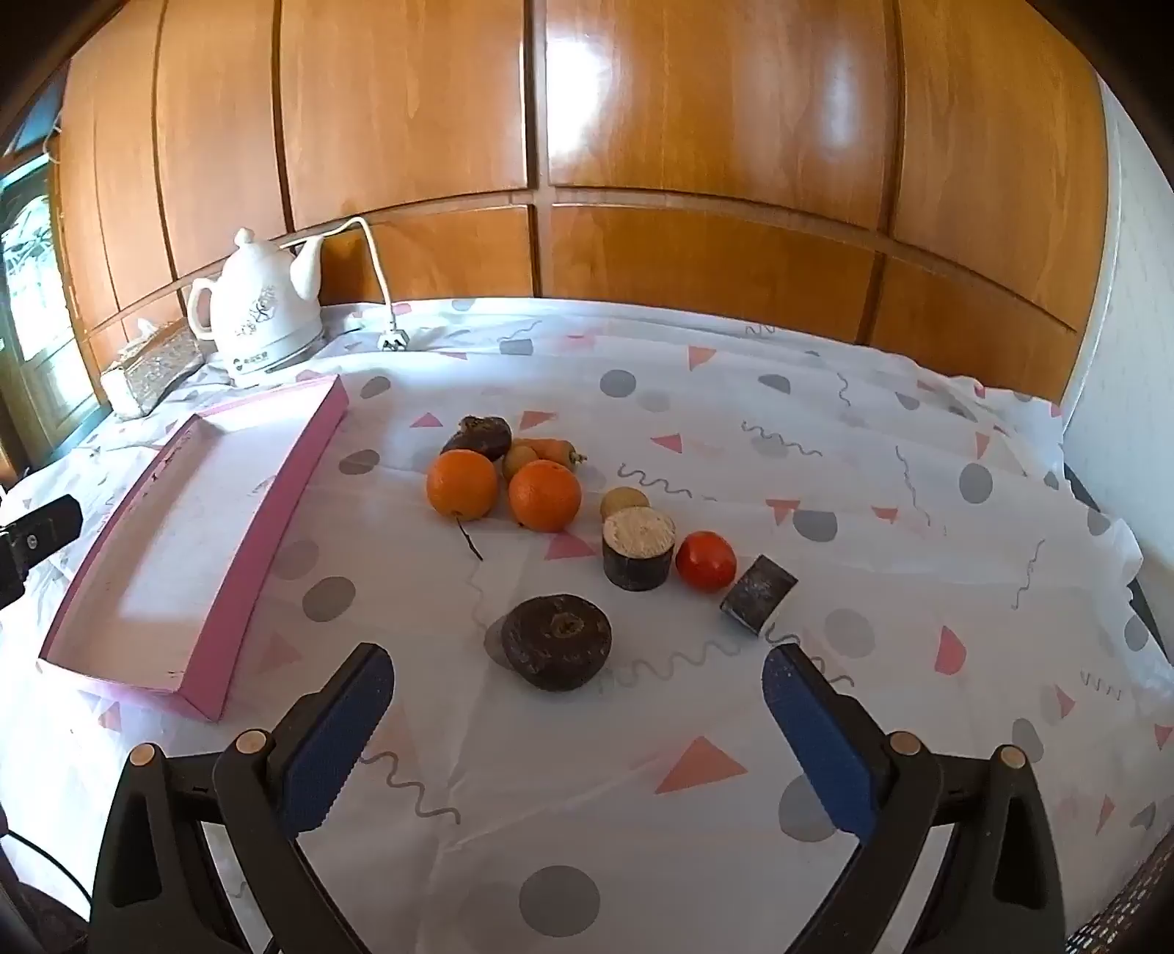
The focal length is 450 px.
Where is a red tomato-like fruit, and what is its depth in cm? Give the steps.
Location: (706, 564)
Edge pixels: (694, 588), (720, 536)
Size in the image = √((720 - 694)² + (588 - 536)²) = 58 px
Real size ≈ 2.8 cm
Depth = focal length × real size / size in the image = 450 × 2.8 / 58 = 21.7 cm
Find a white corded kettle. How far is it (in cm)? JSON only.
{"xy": [266, 312], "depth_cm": 39.5}
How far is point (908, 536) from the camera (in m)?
0.239
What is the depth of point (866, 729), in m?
0.066
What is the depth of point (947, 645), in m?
0.177
